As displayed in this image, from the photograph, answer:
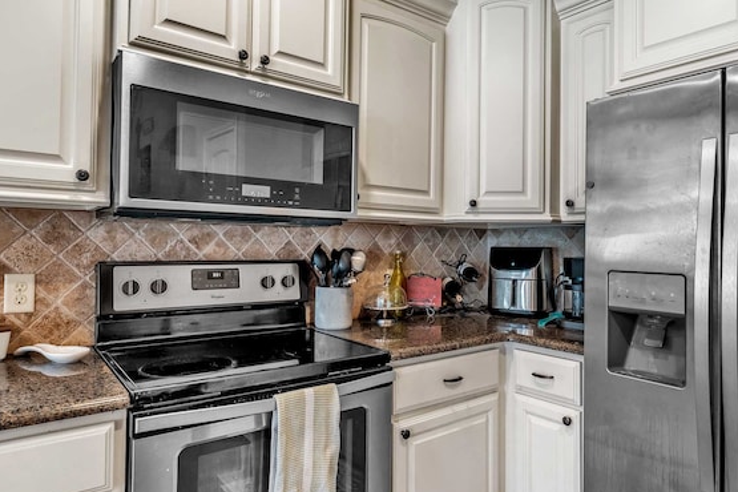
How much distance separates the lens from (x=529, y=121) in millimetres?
2018

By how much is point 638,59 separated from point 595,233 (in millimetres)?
597

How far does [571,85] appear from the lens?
1975 millimetres

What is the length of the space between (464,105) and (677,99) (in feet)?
2.86

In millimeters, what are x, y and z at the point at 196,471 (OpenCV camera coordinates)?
(-409, 534, 1196)

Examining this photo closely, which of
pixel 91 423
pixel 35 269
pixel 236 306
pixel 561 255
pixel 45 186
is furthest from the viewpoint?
pixel 561 255

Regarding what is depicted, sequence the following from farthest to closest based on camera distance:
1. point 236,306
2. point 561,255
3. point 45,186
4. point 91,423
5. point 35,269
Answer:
1. point 561,255
2. point 236,306
3. point 35,269
4. point 45,186
5. point 91,423

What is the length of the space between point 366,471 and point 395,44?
1536 millimetres

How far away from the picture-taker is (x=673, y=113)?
1371 mm

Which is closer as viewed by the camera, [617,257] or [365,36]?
[617,257]

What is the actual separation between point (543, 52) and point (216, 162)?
4.57 ft

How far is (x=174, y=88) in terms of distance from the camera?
136 centimetres

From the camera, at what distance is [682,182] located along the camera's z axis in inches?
52.7

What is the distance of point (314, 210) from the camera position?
1627 mm

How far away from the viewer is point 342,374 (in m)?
1.42

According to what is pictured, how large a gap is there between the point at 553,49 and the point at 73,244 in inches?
75.1

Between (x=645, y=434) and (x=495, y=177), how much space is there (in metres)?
1.07

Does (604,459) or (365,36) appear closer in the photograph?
(604,459)

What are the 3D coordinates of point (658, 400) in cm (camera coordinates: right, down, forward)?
(82, 44, 139)

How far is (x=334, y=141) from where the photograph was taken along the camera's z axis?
65.6 inches

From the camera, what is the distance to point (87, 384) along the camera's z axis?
1.17 meters

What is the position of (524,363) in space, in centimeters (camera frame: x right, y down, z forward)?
(58, 44, 185)

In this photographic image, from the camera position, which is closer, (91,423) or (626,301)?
(91,423)
